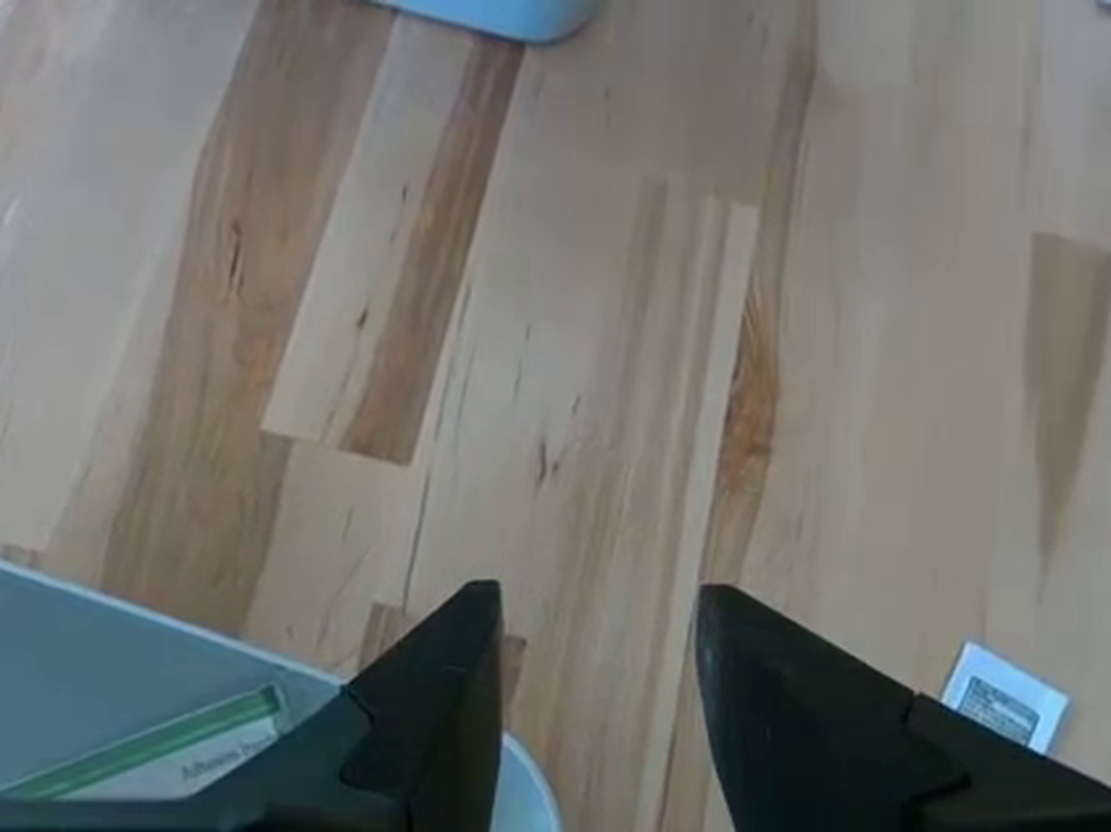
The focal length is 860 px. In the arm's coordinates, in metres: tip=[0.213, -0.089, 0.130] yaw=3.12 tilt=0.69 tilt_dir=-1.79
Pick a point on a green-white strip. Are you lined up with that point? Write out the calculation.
Green-white strip: pixel (246, 709)
Spot straight below the gripper: (499, 702)
Error right in the image ≈ -0.066 m
Error up in the image ≈ -0.003 m
Image right, in the arm's axes = (cos(yaw), sin(yaw)) = (cos(3.12), sin(3.12)) = (-1.000, 0.022)
Image up, in the arm's axes = (-sin(yaw), cos(yaw)) = (-0.022, -1.000)
Move = error right × image right + error up × image up = -0.066 × (-1.000, 0.022) + (-0.003) × (-0.022, -1.000) = (0.066, 0.002) m
New position = tip + move = (0.213, -0.089) + (0.066, 0.002) = (0.279, -0.087) m
Length of the move = √(0.066² + 0.002²) = 0.066 m
Lined up (within 0.02 m)? 0.066 ≥ 0.02, so no
